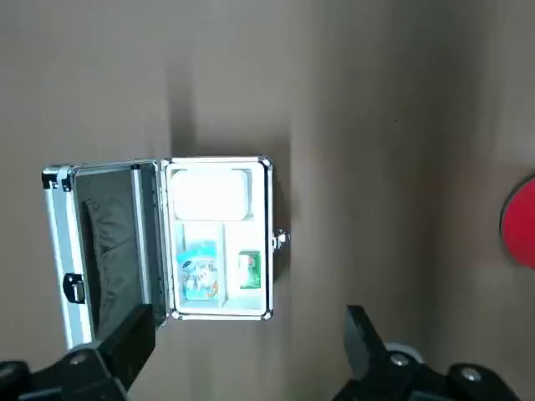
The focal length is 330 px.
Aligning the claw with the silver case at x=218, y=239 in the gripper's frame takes 78 mm to the left and 50 mm down.
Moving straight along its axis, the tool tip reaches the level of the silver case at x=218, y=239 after 359 mm.
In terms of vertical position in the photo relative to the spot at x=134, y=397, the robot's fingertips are further up.
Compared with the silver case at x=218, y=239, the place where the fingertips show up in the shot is lower.
